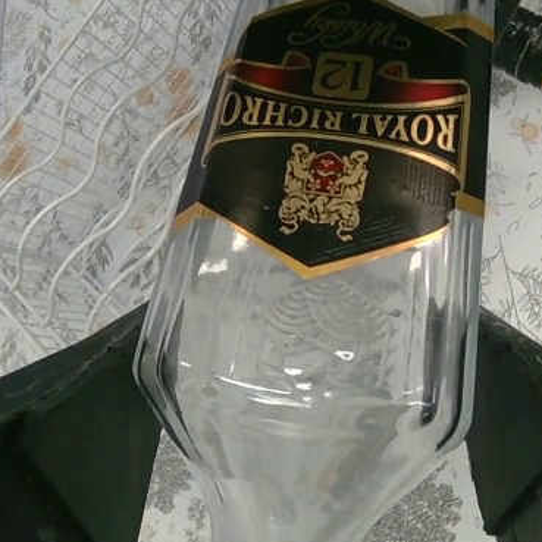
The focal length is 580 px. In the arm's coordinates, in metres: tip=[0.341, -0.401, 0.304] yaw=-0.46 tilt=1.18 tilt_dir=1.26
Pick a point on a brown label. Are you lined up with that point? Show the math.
Brown label: pixel (341, 146)
Going straight down, the gripper lands at: (312, 314)
Error right in the picture ≈ 0.019 m
Error up in the picture ≈ 0.029 m
Picture right, in the arm's axes = (cos(yaw), sin(yaw)) = (cos(-0.46), sin(-0.46)) = (0.896, -0.444)
Picture up, in the arm's axes = (-sin(yaw), cos(yaw)) = (0.444, 0.896)
Move = error right × picture right + error up × picture up = 0.019 × (0.896, -0.444) + 0.029 × (0.444, 0.896) = (0.030, 0.018) m
New position = tip + move = (0.341, -0.401) + (0.030, 0.018) = (0.371, -0.383) m
Distance to move = √(0.030² + 0.018²) = 0.035 m
Lined up (within 0.02 m)? 0.035 ≥ 0.02, so no
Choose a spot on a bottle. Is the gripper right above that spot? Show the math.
Bottle: pixel (306, 360)
Going straight down, the gripper lands at: (312, 314)
Error right in the picture ≈ 0.013 m
Error up in the picture ≈ -0.015 m
Picture right, in the arm's axes = (cos(yaw), sin(yaw)) = (cos(-0.46), sin(-0.46)) = (0.896, -0.444)
Picture up, in the arm's axes = (-sin(yaw), cos(yaw)) = (0.444, 0.896)
Move = error right × picture right + error up × picture up = 0.013 × (0.896, -0.444) + (-0.015) × (0.444, 0.896) = (0.005, -0.019) m
New position = tip + move = (0.341, -0.401) + (0.005, -0.019) = (0.346, -0.420) m
Distance to move = √(0.005² + (-0.019)²) = 0.01965 m
Lined up (within 0.02 m)? 0.01965 < 0.02, so yes
